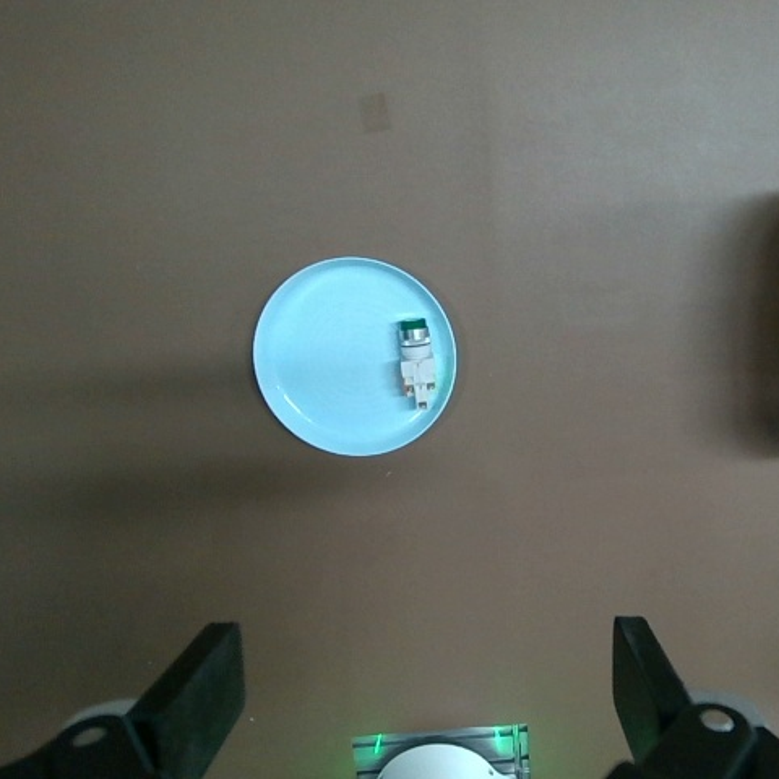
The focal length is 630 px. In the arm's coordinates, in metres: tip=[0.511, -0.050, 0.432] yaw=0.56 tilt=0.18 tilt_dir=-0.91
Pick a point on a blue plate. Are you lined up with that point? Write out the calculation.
Blue plate: at (327, 352)
Where the gripper would land: (450, 343)
Error right in the picture ≈ -0.116 m
Error up in the picture ≈ -0.008 m
Picture right, in the arm's axes = (cos(yaw), sin(yaw)) = (cos(0.56), sin(0.56)) = (0.847, 0.531)
Picture up, in the arm's axes = (-sin(yaw), cos(yaw)) = (-0.531, 0.847)
Move = error right * picture right + error up * picture up = -0.116 * (0.847, 0.531) + (-0.008) * (-0.531, 0.847) = (-0.094, -0.068) m
New position = tip + move = (0.511, -0.050) + (-0.094, -0.068) = (0.417, -0.118) m
Length of the move = sqrt((-0.094)^2 + (-0.068)^2) = 0.116 m
Lined up (within 0.02 m)? 0.116 >= 0.02, so no
